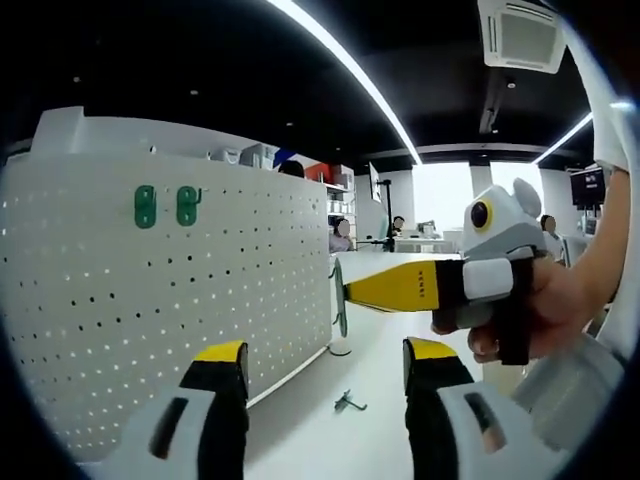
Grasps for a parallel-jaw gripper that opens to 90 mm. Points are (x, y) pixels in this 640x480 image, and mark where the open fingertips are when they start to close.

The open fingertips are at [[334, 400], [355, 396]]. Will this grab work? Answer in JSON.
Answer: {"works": true}

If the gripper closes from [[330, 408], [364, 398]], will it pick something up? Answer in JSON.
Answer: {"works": false, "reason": "slips"}

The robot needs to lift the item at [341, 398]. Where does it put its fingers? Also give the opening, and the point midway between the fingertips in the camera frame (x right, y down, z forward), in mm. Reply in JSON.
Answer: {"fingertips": [[328, 416], [358, 389]], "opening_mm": 80, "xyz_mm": [35, 255, 271]}

